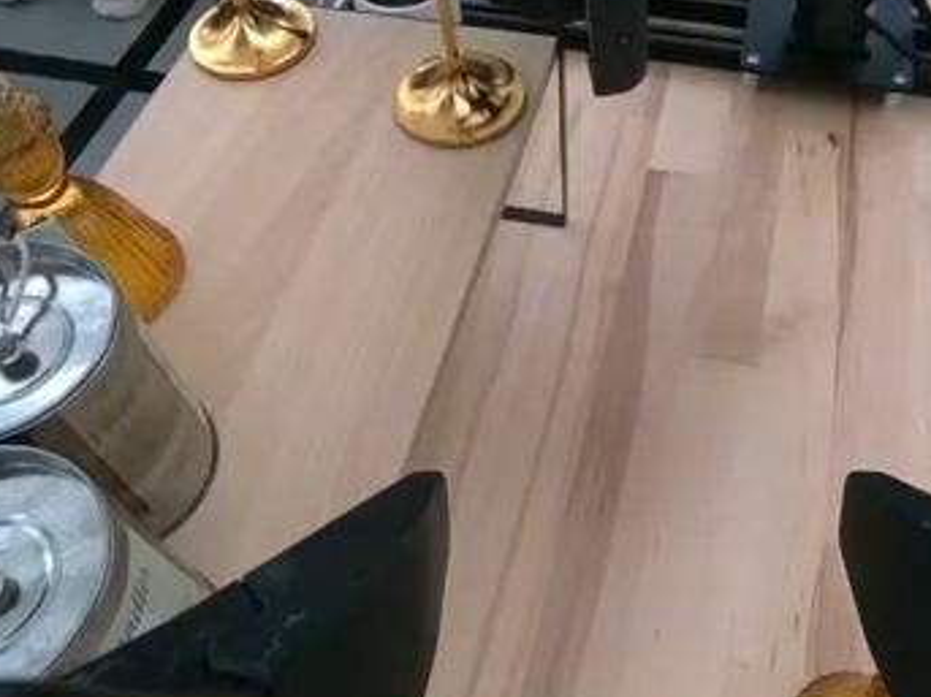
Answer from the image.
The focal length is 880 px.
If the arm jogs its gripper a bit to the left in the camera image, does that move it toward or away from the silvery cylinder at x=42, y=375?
Toward

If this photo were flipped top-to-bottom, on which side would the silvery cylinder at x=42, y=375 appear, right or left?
Left

